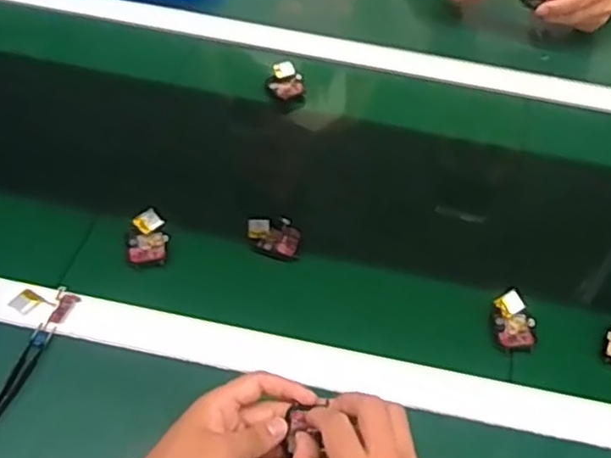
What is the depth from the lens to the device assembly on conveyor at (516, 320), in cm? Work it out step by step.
Edges: (512, 287), (512, 353)
Real size parallel to the image plane ≈ 6.0 cm
Size in the image = 353 - 287 = 66 px
Focal length ≈ 670 px
Depth = focal length · real size / size in the image = 670 · 6.0 / 66 = 60.9 cm
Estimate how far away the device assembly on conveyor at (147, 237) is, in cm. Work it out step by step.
Edges: (149, 208), (149, 267)
Real size parallel to the image plane ≈ 5.6 cm
Size in the image = 267 - 208 = 59 px
Depth = focal length · real size / size in the image = 670 · 5.6 / 59 = 63.6 cm
